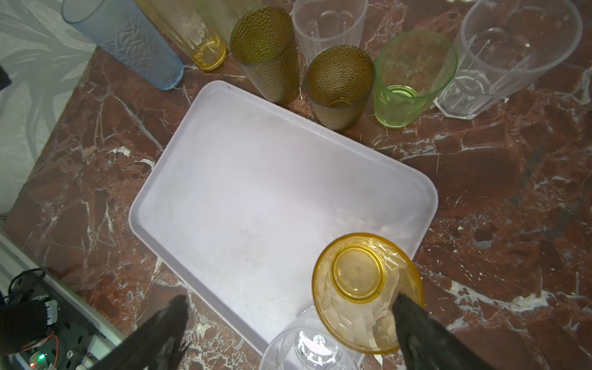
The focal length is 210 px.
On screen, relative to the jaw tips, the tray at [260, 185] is higher.
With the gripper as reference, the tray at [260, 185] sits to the left.
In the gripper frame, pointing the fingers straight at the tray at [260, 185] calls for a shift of 2in left and 2in down.
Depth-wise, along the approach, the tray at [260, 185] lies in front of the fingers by 8in.
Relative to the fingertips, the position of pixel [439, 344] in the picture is lower.
